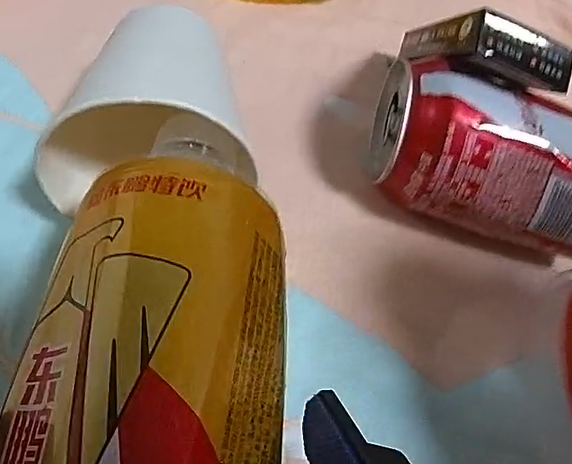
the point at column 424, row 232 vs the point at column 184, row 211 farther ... point at column 424, row 232
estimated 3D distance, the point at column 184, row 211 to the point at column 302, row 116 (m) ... 0.138
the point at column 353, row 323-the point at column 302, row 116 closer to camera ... point at column 353, row 323
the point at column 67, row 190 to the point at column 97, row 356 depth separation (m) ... 0.079
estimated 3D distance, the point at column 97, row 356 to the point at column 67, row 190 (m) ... 0.099
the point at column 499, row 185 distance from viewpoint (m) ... 0.186
